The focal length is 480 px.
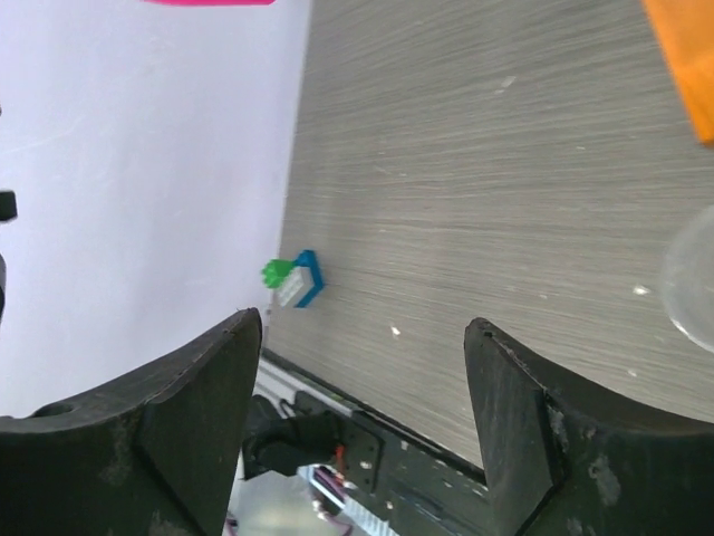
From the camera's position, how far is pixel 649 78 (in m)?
0.36

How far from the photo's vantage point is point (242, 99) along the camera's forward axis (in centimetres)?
84.3

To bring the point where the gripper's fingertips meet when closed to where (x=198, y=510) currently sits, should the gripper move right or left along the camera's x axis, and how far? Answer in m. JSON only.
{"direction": "left", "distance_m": 0.033}

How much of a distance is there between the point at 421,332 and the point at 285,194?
40.0cm

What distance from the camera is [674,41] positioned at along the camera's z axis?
1.097ft

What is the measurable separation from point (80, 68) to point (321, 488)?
68.4 centimetres

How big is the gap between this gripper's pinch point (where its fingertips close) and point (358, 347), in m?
0.48

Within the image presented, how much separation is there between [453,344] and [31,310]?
0.60 metres

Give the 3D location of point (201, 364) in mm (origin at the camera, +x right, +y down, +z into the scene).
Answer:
(-32, 20, 99)

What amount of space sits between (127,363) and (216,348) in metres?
0.77

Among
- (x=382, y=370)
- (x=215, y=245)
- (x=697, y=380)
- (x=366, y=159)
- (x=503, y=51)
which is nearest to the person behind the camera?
(x=697, y=380)

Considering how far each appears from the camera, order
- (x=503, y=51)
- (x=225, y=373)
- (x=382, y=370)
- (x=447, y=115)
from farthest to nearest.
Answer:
(x=382, y=370)
(x=447, y=115)
(x=503, y=51)
(x=225, y=373)

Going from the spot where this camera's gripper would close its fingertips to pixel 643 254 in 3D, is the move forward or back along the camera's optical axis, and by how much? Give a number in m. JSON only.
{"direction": "forward", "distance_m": 0.208}

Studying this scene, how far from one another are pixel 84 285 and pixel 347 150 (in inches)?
17.50

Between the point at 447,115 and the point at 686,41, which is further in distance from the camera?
the point at 447,115

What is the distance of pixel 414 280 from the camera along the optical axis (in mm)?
555

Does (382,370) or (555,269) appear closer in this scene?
(555,269)

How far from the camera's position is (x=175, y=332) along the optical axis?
822 mm

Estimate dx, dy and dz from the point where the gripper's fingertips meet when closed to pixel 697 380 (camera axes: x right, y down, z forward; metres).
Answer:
(0.233, 0.060, 0.172)

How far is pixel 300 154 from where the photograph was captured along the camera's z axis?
0.79 m

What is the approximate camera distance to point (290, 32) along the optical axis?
88.1 cm

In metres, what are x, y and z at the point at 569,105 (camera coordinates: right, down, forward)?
(0.187, -0.143, 0.417)

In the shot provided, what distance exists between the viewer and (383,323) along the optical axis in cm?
59.2

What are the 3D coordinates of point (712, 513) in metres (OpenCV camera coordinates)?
(0.034, 0.024, 0.045)

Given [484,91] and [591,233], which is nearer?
[591,233]

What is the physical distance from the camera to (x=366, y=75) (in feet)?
2.18

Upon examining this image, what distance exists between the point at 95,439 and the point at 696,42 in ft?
1.36
